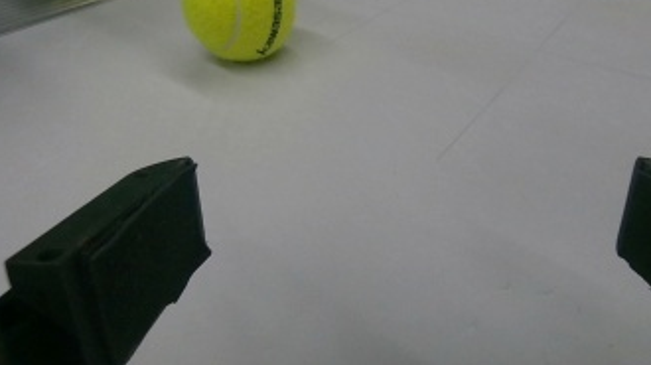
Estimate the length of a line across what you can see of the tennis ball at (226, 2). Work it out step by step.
True span ≈ 6.2 cm
Endpoints: (182, 2), (294, 2)
Span in the image = 294 − 182 = 112 px
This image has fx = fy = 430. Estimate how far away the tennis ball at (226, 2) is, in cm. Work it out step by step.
Distance from the camera = focal length × true span ÷ span in the image = 430 × 6.2 ÷ 112 = 23.8 cm
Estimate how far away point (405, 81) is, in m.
0.25
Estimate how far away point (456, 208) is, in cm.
17.5
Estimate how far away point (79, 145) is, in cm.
20.9
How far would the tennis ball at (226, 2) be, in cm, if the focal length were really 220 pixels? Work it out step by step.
Distance from the camera = focal length × true span ÷ span in the image = 220 × 6.2 ÷ 112 = 12.2 cm
